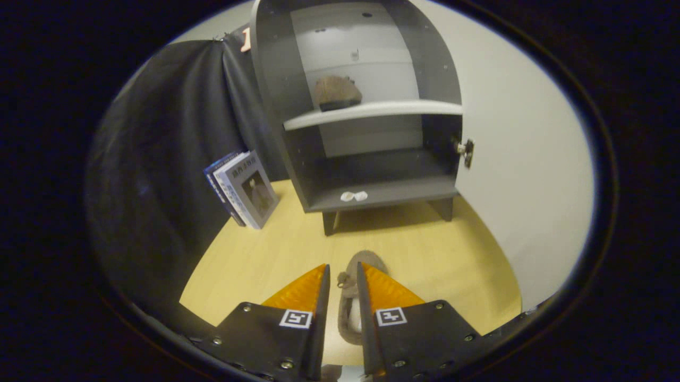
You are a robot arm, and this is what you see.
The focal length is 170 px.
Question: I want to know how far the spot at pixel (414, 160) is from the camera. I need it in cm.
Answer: About 48 centimeters.

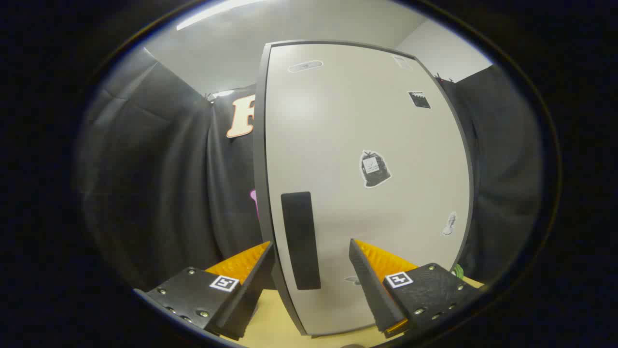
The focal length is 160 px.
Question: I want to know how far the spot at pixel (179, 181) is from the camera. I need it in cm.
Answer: About 57 centimeters.

